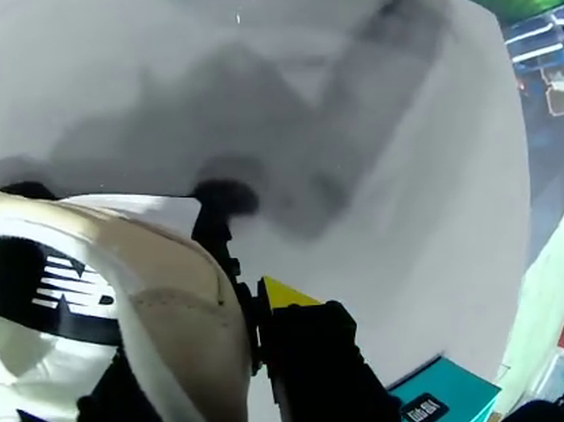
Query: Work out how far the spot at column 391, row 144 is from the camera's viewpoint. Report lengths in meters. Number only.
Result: 0.292
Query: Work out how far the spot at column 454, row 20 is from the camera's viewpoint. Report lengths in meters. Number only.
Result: 0.335
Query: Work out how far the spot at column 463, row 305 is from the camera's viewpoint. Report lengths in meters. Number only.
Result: 0.380
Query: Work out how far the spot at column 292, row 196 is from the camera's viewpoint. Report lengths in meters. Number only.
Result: 0.256
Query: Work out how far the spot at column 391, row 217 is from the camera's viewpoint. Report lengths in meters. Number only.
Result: 0.299
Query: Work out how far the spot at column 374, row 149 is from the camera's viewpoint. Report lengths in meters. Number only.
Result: 0.284
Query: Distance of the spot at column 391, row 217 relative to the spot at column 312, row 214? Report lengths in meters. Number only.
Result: 0.098
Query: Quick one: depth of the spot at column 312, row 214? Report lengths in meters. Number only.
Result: 0.265
